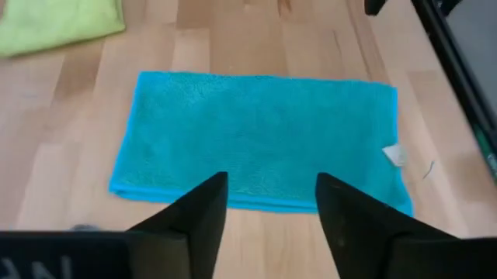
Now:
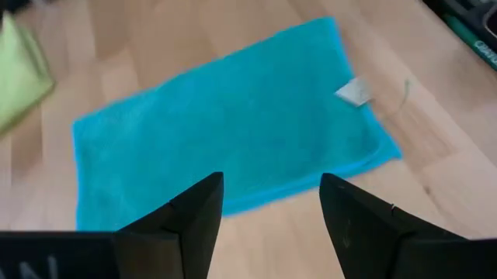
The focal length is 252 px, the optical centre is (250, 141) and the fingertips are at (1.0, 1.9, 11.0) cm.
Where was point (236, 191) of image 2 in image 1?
[273, 192]
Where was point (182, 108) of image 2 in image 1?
[249, 105]
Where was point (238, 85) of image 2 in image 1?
[304, 108]
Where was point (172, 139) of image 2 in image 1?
[231, 126]
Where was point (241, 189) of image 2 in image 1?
[277, 193]
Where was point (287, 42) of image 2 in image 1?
[355, 92]
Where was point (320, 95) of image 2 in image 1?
[368, 146]
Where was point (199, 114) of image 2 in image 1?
[262, 116]
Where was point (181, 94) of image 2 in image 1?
[251, 92]
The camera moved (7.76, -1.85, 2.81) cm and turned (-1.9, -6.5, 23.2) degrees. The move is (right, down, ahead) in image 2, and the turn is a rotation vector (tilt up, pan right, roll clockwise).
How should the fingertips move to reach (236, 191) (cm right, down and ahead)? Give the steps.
Same point in image 1: (273, 192)
Lens distortion: small
With the camera's turn undone = (273, 192) rotated by (1.9, 6.5, -23.2) degrees = (318, 165)
Shift in x = 318 - 236 = 82 px
Pixels from centre = 318 - 250 = 68 px
Depth = (focal length * move right - pixels from centre * move ahead) / shift = (252 * 7.76 - 68 * 2.81) / 82 = (1955.52 - 191.08) / 82 = 1764.44 / 82 = 21.5 cm
Right of the camera = (x - centre x) * depth / focal length = (236 - 250) * 21.5 / 252 = -1.2 cm
Down from the camera = (y - centre y) * depth / focal length = (191 - 141) * 21.5 / 252 = 4.3 cm
Offset = (right, down, depth) - fingertips = (-1.2, 4.3, 21.5) - (1.0, 1.9, 11.0) = (-2.2, 2.4, 10.5) cm
Between the fingers? no
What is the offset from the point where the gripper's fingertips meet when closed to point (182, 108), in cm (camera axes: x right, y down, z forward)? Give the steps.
Same point in image 1: (249, 105)
Lens distortion: small
With the camera's turn undone = (249, 105) rotated by (1.9, 6.5, -23.2) degrees = (261, 94)
Shift in x = 261 - 182 = 79 px
Pixels from centre = 261 - 250 = 11 px
Depth = (focal length * move right - pixels from centre * move ahead) / shift = (252 * 7.76 - 11 * 2.81) / 79 = (1955.52 - 30.91) / 79 = 1924.61 / 79 = 24.4 cm
Right of the camera = (x - centre x) * depth / focal length = (182 - 250) * 24.4 / 252 = -6.6 cm
Down from the camera = (y - centre y) * depth / focal length = (108 - 141) * 24.4 / 252 = -3.2 cm
Offset = (right, down, depth) - fingertips = (-6.6, -3.2, 24.4) - (1.0, 1.9, 11.0) = (-7.6, -5.1, 13.4) cm
Between the fingers? no
